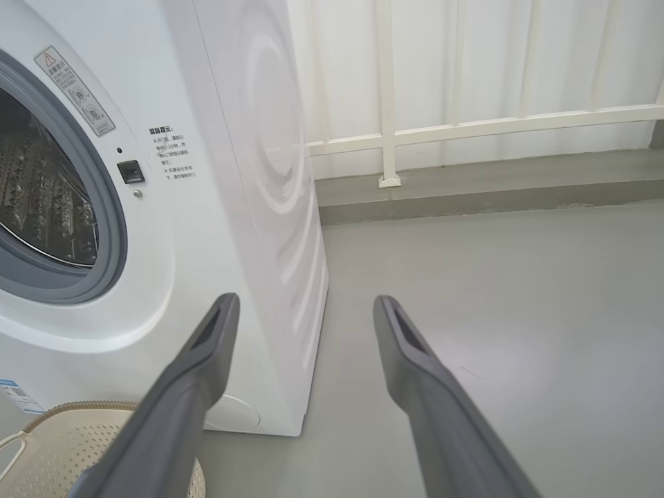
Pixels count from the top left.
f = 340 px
how far is it the spot at pixel x=332, y=75 to the white railing near x=476, y=124
Report lengths in mm. Roughly is fine.
=> 445
how far away is the spot at pixel x=332, y=75 from the camera in this shot
Report lengths in mm. Roughly is fine.
=> 1020
Work out whether the spot at pixel x=148, y=415 or the white railing near x=476, y=124 is the more distant one.
=> white railing near x=476, y=124
How far into the scene is the spot at pixel x=532, y=431, counting from the camera? Report lengths in mm. Roughly is fine.
=> 509
Tell me the distance from the viewpoint to the spot at pixel x=374, y=190. Report lengths in mm. Roughly is fine.
=> 1136
